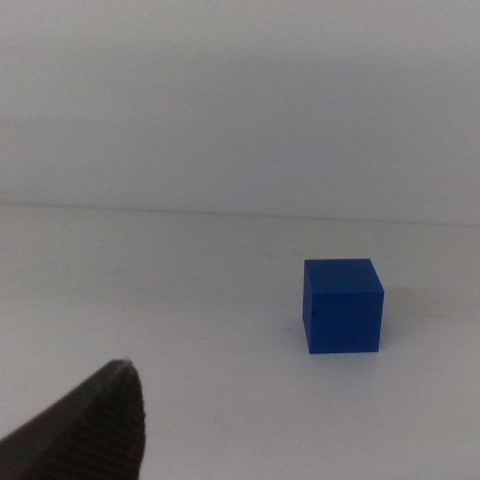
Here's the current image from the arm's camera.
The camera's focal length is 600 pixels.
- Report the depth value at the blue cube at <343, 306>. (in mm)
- The depth is 413 mm.
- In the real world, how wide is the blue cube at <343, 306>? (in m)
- 0.056 m, roughly.
